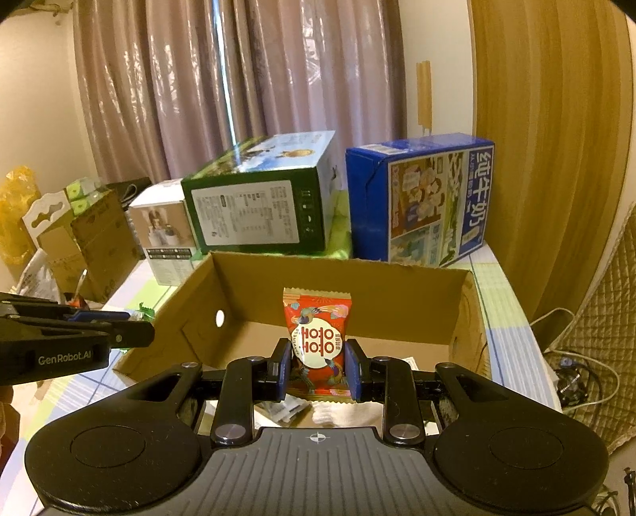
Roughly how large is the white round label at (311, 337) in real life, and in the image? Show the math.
Physical size ~ 2.4 cm
Edge pixels: (299, 324), (332, 359)
Size in pixels = sqrt((332 - 299)**2 + (359 - 324)**2) = 48 px
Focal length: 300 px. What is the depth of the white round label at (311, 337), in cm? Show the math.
Depth = focal length * physical size / size in pixels = 300 * 2.4 / 48 = 15.0 cm
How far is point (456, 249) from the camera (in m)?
0.52
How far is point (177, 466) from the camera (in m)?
0.04
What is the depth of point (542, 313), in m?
0.72
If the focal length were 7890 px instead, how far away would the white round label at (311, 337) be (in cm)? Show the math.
Depth = focal length * physical size / size in pixels = 7890 * 2.4 / 48 = 394.5 cm
